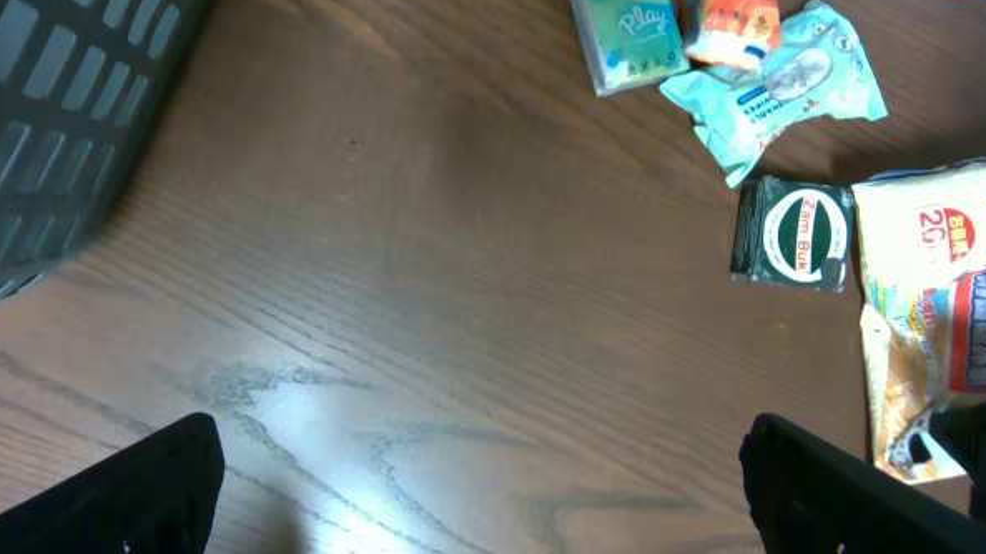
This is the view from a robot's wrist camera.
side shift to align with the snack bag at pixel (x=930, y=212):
Right 284 millimetres
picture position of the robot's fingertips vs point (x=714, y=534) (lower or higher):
Higher
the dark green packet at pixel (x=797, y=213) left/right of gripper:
Right
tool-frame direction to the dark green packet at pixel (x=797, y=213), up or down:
Down
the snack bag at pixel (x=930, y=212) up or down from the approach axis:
Down
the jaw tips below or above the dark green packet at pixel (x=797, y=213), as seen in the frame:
Below
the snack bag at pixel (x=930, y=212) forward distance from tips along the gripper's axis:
243 millimetres
